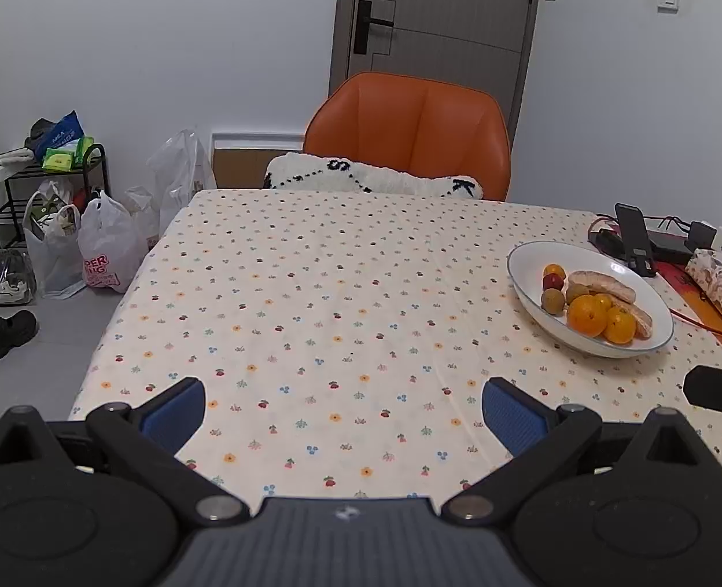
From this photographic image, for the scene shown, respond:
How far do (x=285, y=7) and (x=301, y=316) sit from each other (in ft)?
5.237

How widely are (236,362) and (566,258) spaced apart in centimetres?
40.7

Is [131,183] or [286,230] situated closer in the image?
[286,230]

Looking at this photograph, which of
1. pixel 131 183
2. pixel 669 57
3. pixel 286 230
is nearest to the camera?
pixel 286 230

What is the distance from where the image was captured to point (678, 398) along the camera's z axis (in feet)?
1.114

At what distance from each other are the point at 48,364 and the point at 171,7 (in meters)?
1.464

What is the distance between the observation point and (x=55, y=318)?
1364mm

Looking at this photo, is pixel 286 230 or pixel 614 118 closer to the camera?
pixel 286 230

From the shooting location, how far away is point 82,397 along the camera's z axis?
10.70 inches

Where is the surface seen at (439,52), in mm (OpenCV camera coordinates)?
(349, -1032, 1632)

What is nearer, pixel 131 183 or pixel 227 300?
pixel 227 300

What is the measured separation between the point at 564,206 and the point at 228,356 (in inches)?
60.96

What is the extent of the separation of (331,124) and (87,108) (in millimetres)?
1349

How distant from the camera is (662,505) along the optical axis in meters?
0.048

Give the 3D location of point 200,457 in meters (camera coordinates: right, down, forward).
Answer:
(-0.104, 0.108, 0.254)

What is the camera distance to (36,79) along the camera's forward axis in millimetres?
1357

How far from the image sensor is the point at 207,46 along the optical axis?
1.480 metres

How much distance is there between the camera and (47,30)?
124.9 centimetres

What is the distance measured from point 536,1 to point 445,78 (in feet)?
1.969

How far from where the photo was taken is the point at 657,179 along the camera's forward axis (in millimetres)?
1036

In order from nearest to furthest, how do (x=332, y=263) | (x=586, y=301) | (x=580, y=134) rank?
1. (x=586, y=301)
2. (x=332, y=263)
3. (x=580, y=134)

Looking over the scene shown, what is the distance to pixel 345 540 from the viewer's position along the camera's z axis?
0.052 m

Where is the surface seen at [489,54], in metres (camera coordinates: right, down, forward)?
(0.586, -1.061, 1.657)
